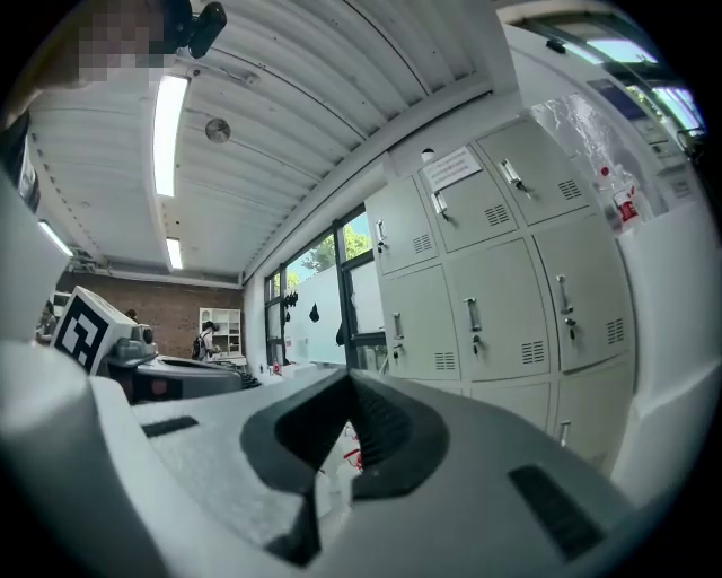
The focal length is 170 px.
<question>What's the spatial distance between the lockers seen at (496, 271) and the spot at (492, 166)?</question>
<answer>Roughly 0.40 meters</answer>
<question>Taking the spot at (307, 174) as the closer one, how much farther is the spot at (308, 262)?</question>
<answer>Roughly 0.98 meters</answer>
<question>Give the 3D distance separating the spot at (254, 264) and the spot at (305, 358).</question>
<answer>Roughly 2.72 meters</answer>
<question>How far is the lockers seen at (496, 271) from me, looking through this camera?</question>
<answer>Roughly 0.45 meters</answer>
